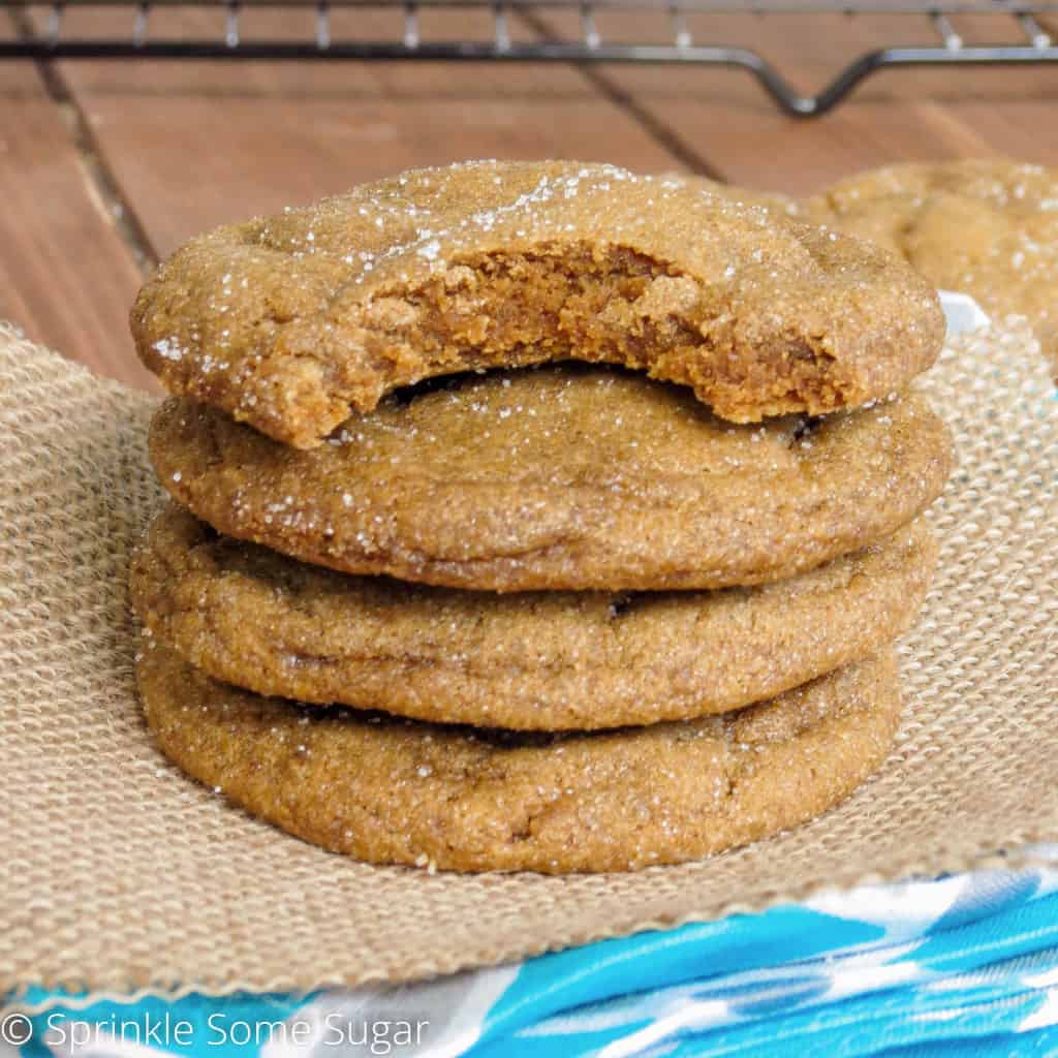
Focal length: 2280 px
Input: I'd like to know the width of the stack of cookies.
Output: approximately 84 millimeters
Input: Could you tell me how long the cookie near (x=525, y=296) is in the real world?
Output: approximately 83 millimeters
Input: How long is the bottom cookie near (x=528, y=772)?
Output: approximately 76 millimeters
